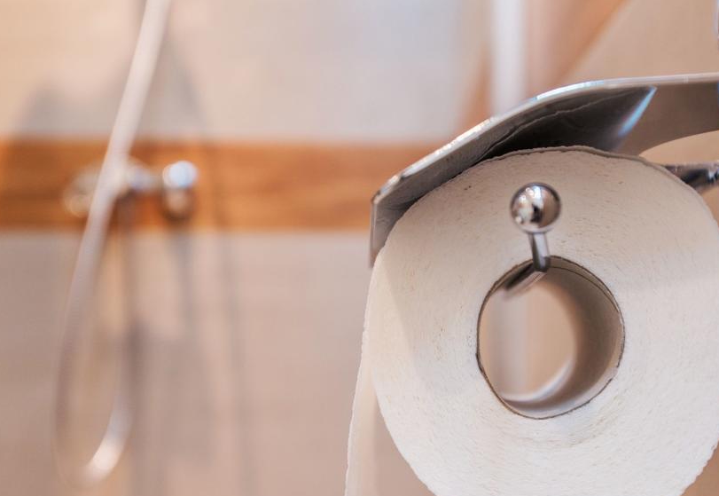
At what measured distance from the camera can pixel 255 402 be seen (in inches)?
42.6

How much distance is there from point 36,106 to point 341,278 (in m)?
0.46

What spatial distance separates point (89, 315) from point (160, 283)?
0.32ft

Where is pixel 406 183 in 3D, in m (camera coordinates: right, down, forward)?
(0.02, -0.02, 0.30)

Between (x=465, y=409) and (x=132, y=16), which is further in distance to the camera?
(x=132, y=16)

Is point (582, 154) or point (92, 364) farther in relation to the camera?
point (92, 364)

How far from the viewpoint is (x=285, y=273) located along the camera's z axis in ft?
3.61

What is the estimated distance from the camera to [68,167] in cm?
112

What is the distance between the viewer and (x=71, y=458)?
3.51 ft

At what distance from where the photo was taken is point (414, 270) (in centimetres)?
32

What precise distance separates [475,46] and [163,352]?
568 millimetres

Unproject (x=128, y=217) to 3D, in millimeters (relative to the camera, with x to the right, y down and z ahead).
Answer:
(-302, -39, 1103)

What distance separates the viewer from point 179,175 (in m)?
1.10

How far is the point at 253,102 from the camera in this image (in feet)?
3.65

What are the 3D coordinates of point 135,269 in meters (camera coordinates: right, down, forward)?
(-0.29, 0.03, 1.10)

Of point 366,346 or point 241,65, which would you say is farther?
point 241,65

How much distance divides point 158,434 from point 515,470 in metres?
0.85

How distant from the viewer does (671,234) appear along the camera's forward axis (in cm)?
30

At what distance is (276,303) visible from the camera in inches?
43.2

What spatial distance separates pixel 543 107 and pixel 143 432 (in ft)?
3.00

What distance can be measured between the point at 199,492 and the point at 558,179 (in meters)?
0.88
